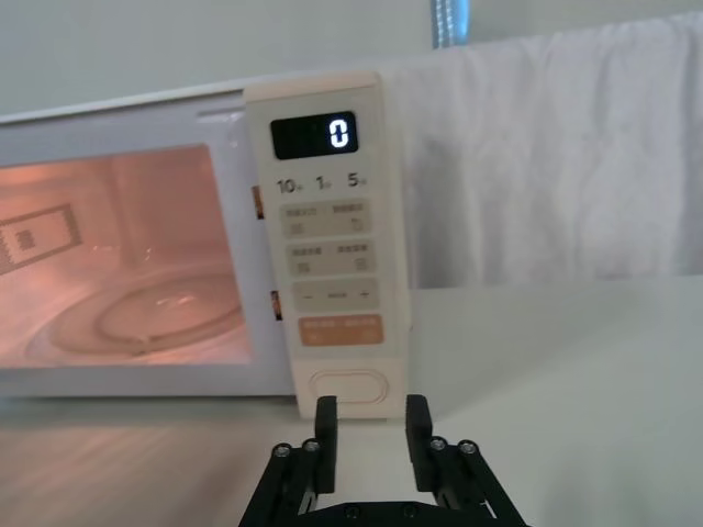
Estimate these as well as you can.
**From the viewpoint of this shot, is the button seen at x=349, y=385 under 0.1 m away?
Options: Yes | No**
No

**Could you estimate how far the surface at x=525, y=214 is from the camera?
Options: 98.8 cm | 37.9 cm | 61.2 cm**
61.2 cm

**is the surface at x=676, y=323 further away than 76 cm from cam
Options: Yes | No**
No

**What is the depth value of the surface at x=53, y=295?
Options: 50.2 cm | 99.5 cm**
50.2 cm

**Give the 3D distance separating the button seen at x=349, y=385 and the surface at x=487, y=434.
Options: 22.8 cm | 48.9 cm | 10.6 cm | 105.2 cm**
10.6 cm

